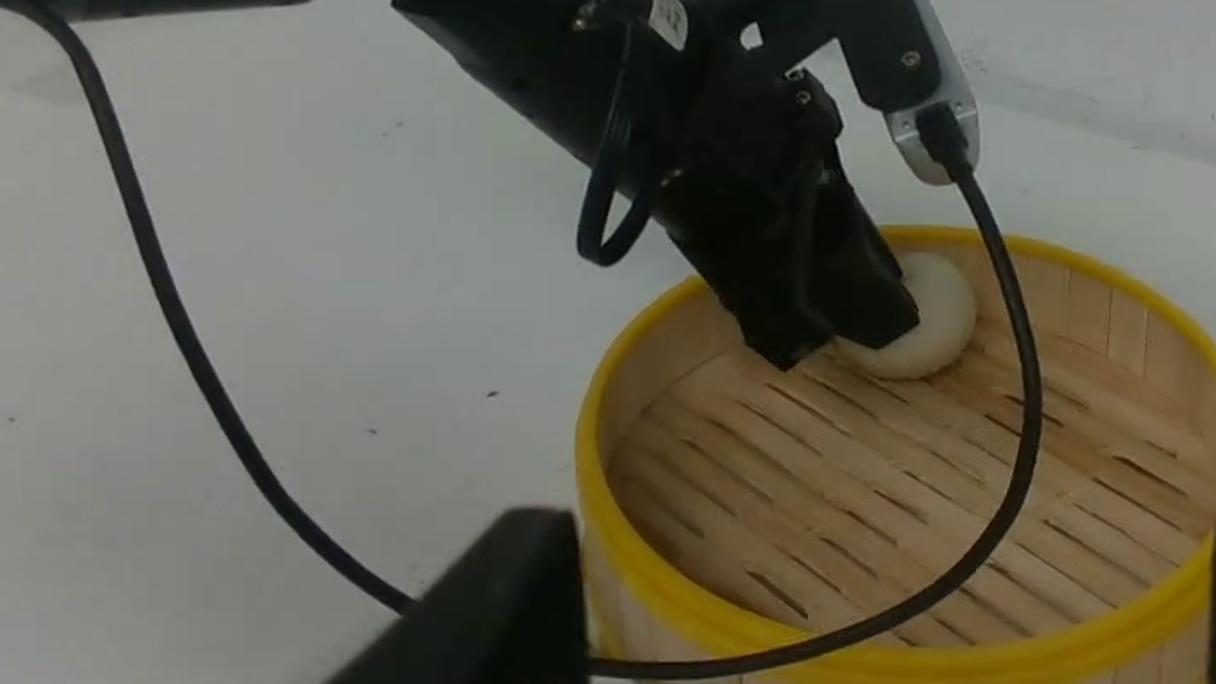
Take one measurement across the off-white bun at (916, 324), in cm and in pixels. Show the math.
Actual size ~ 5.2 cm
Endpoints: (878, 375), (959, 269)
Size in pixels = sqrt((959 - 878)**2 + (375 - 269)**2) = 133 px
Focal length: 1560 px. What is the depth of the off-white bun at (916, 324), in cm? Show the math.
Depth = focal length * actual size / size in pixels = 1560 * 5.2 / 133 = 61.0 cm
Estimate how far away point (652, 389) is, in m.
0.588
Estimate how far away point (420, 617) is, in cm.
9.7
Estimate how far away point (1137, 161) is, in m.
0.816
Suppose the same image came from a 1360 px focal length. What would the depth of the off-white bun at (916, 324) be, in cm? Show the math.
Depth = focal length * actual size / size in pixels = 1360 * 5.2 / 133 = 53.2 cm
